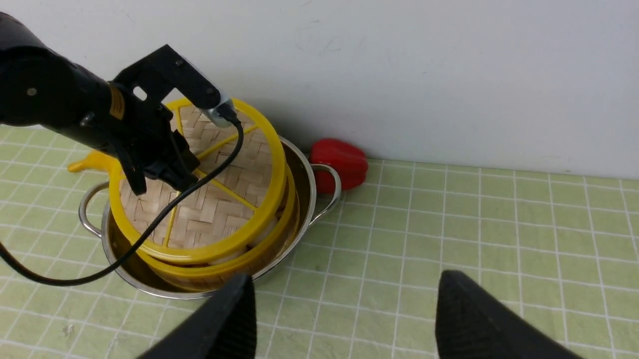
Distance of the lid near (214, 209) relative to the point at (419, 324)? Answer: About 28.1 cm.
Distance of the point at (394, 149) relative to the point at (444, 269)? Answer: About 20.2 cm.
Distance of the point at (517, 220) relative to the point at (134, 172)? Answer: About 48.1 cm.
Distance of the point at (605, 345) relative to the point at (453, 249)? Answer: About 19.5 cm.
